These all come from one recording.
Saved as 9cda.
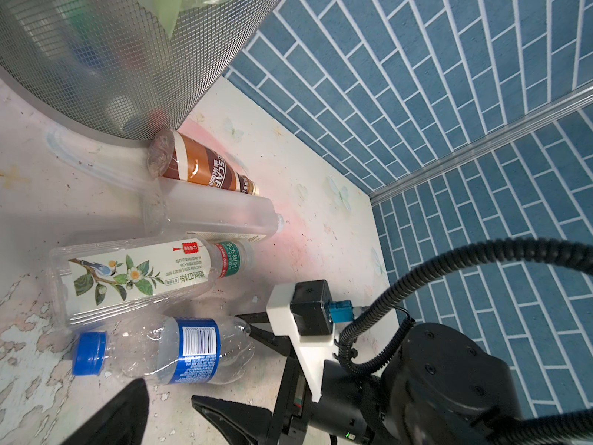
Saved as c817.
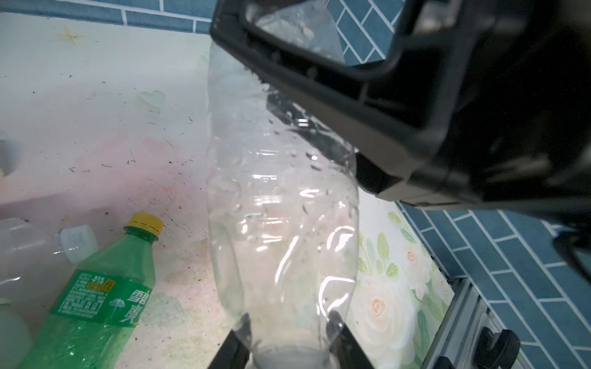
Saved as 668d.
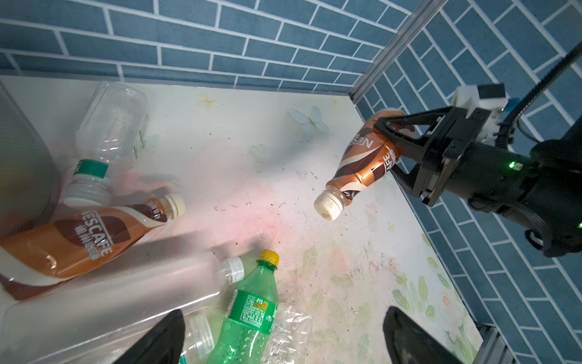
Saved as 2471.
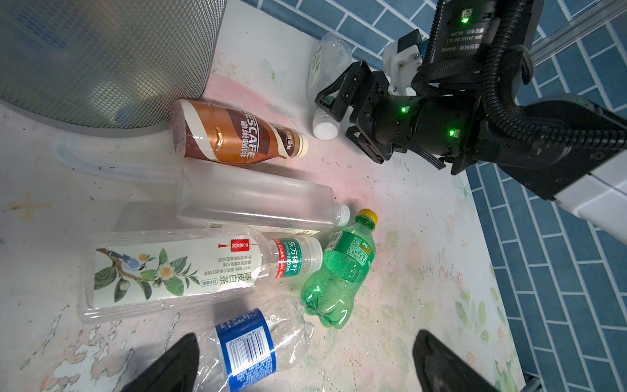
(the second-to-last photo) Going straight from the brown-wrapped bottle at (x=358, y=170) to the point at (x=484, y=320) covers 64.0 centimetres.
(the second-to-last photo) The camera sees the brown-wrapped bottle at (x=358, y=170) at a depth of 23.6 centimetres.
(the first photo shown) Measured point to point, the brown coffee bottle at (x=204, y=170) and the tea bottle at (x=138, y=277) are 14.9 centimetres apart.
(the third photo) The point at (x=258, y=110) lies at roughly 46.0 centimetres from the camera.
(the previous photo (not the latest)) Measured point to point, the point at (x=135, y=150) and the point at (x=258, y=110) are 26.2 centimetres apart.
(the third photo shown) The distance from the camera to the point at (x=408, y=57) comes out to 56.7 centimetres.
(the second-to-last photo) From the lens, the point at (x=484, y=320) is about 54.3 centimetres away.
